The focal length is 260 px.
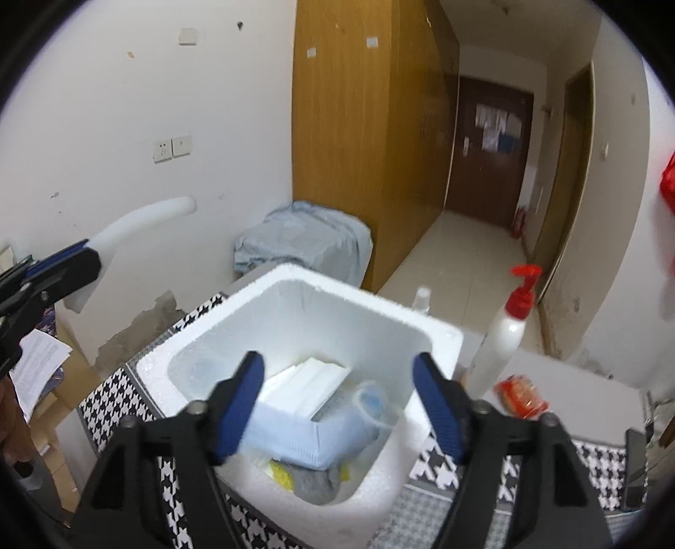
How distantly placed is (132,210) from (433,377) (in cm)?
110.1

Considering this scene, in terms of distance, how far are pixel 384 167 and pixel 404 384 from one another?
1.21m

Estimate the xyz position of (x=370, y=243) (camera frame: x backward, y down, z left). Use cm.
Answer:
(-136.4, -23.3, -17.4)

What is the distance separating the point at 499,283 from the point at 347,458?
7.249ft

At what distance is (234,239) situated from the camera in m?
1.27

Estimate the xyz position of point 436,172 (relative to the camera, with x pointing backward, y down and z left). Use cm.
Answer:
(-236.7, -120.2, -103.0)

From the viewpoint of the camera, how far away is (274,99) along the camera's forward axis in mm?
1092

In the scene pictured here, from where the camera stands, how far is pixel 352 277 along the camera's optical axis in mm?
1361

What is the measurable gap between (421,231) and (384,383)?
247.8cm

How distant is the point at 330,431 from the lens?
0.21 metres

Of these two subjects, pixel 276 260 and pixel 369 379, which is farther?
pixel 276 260

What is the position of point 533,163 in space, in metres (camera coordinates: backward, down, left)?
(-2.363, -1.622, -2.548)

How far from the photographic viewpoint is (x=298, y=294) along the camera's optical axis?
0.24 meters

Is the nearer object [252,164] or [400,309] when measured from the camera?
[400,309]

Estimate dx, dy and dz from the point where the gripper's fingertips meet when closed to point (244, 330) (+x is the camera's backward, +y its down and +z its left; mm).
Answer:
(-79, 0, 81)

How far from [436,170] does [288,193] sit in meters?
1.68

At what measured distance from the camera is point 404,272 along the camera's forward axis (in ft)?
6.59

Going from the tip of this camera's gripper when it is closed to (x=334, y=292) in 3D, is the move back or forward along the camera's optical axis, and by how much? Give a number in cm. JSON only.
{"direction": "forward", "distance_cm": 9.1}

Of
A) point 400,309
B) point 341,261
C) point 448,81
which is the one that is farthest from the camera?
point 448,81

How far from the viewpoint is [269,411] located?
217 millimetres

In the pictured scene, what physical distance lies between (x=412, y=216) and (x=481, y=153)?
6.412ft

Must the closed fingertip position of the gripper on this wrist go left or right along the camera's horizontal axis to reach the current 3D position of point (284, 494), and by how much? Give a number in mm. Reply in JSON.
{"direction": "left", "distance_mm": 25}

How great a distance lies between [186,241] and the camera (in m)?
1.01

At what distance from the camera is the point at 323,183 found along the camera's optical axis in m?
1.40

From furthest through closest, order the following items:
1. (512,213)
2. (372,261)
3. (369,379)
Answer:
(512,213) → (372,261) → (369,379)

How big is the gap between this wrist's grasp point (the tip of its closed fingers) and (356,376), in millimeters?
135

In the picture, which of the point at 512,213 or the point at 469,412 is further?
the point at 512,213
